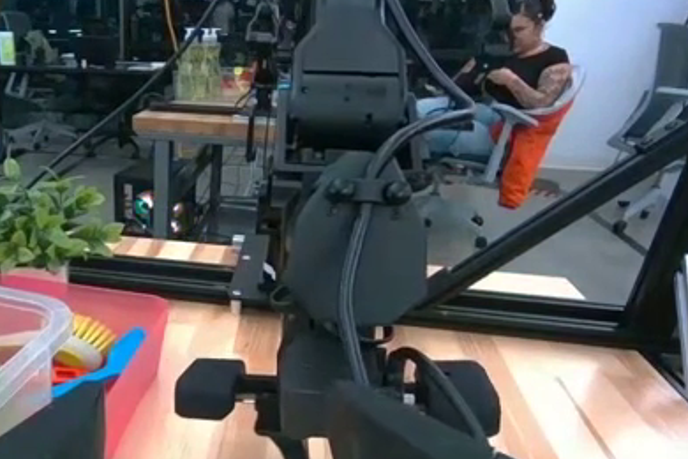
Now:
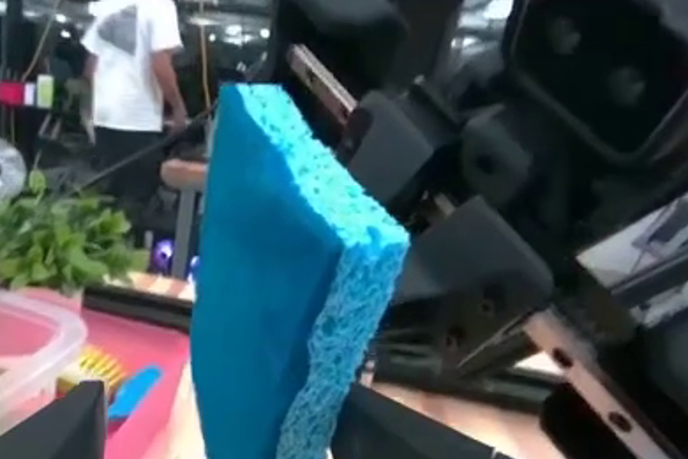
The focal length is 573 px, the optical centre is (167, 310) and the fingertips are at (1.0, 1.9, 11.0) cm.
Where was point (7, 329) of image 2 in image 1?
[4, 316]
